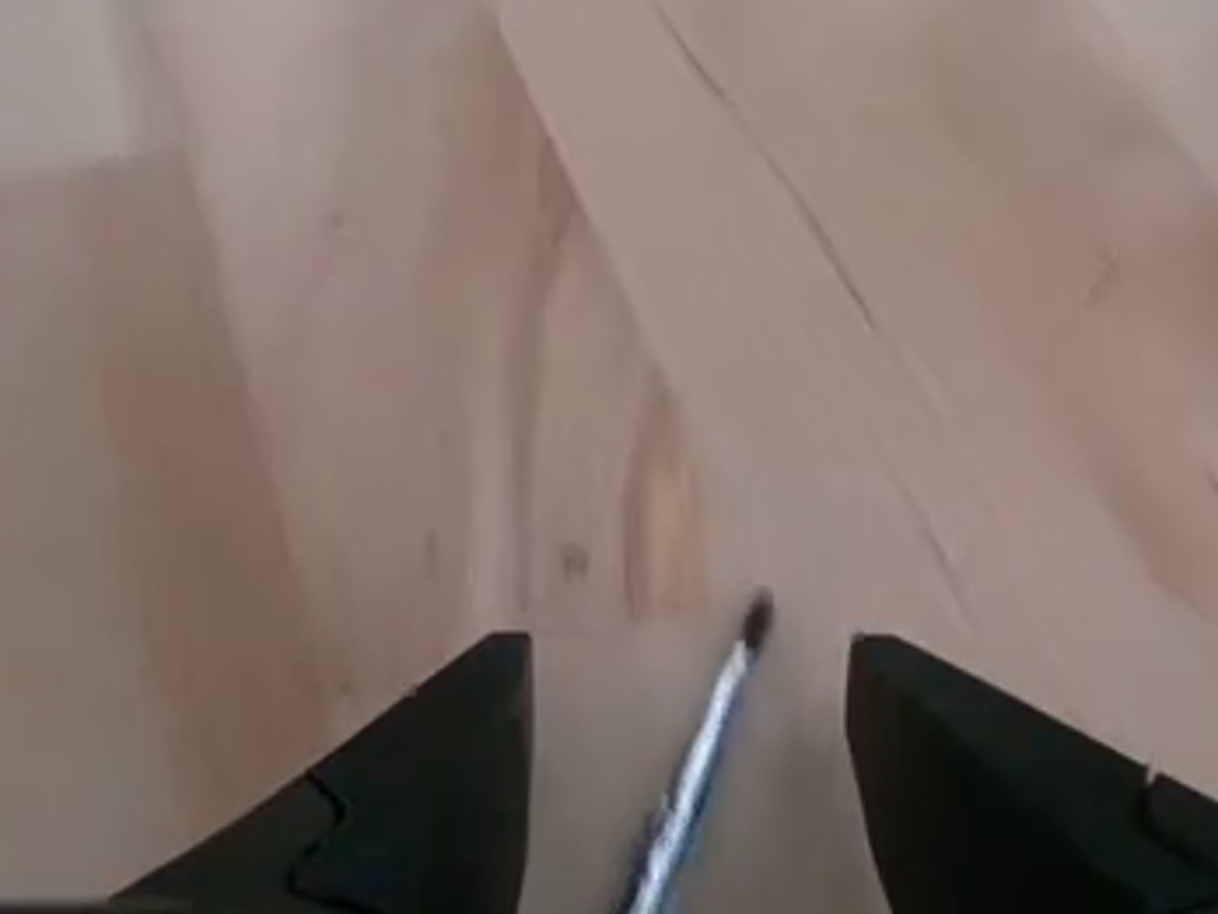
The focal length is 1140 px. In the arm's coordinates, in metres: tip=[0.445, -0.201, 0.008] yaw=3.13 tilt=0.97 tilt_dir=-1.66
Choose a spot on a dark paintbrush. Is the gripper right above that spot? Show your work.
Dark paintbrush: at (673, 838)
Where the gripper would land: (688, 719)
Gap right in the picture ≈ -0.002 m
Gap up in the picture ≈ -0.012 m
Picture right, in the arm's axes = (cos(yaw), sin(yaw)) = (cos(3.13), sin(3.13)) = (-1.000, 0.012)
Picture up, in the arm's axes = (-sin(yaw), cos(yaw)) = (-0.012, -1.000)
Move = gap right * picture right + gap up * picture up = -0.002 * (-1.000, 0.012) + (-0.012) * (-0.012, -1.000) = (0.002, 0.012) m
Target = tip + move = (0.445, -0.201) + (0.002, 0.012) = (0.447, -0.189) m
Distance to move = sqrt(0.002^2 + 0.012^2) = 0.012 m
Lined up (within 0.02 m)? 0.012 < 0.02, so yes
